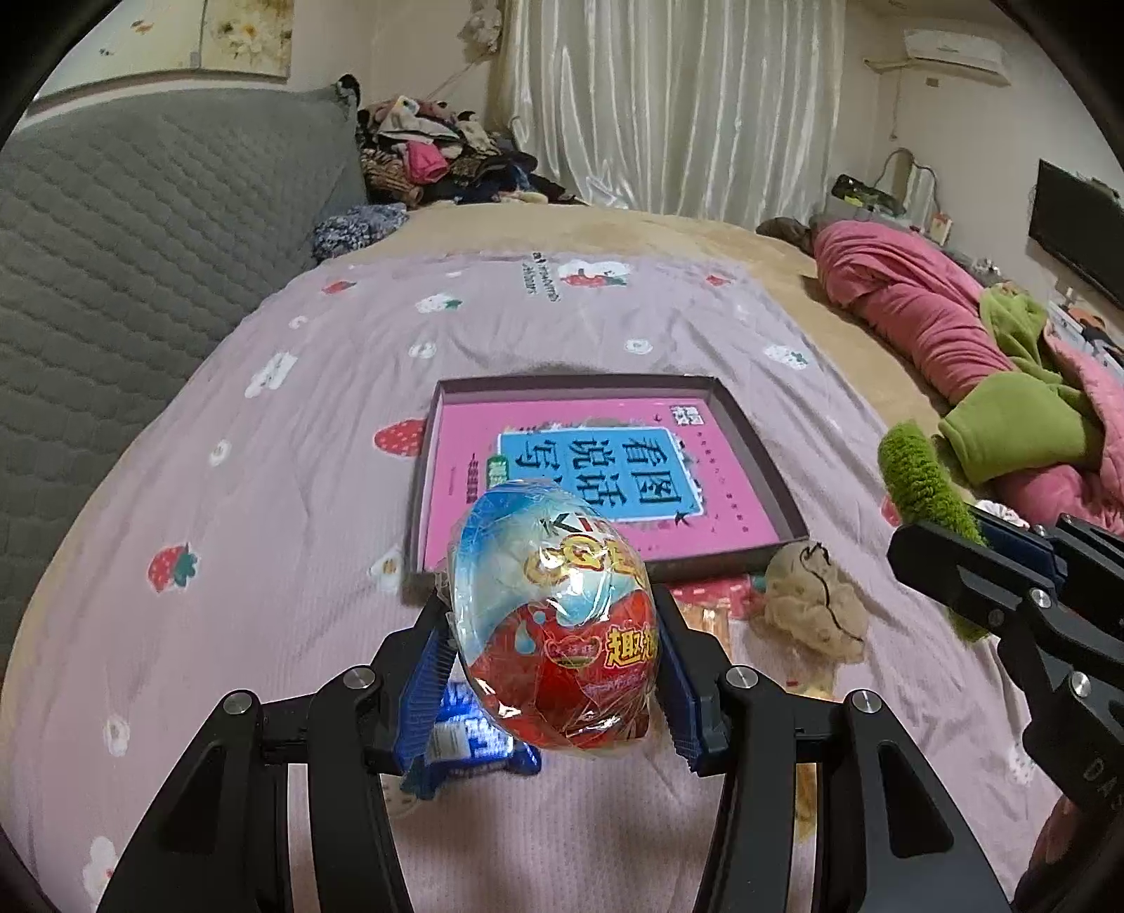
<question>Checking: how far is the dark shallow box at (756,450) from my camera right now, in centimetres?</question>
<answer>approximately 38.6 centimetres</answer>
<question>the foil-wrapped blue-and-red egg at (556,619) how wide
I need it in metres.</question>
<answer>approximately 0.044 metres</answer>
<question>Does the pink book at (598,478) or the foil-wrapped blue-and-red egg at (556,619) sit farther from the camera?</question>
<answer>the pink book</answer>
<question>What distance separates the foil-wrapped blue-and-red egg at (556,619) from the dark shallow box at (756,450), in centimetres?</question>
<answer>approximately 36.4 centimetres</answer>
